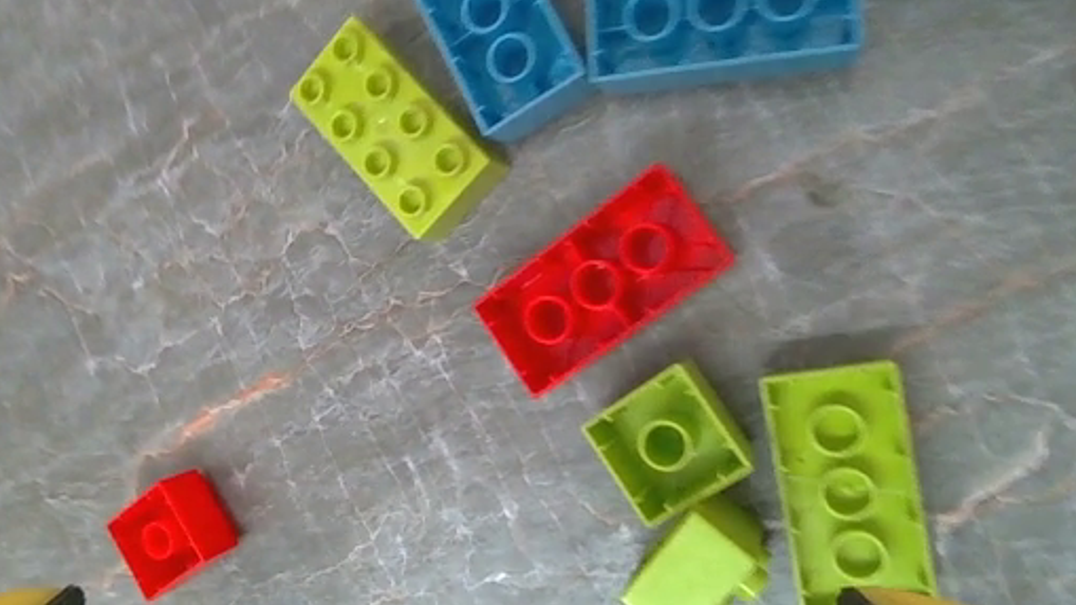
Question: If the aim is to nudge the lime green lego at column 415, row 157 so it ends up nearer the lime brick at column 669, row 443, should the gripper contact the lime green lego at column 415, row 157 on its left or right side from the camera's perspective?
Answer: Left

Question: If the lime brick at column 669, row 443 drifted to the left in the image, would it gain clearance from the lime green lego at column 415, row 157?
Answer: No

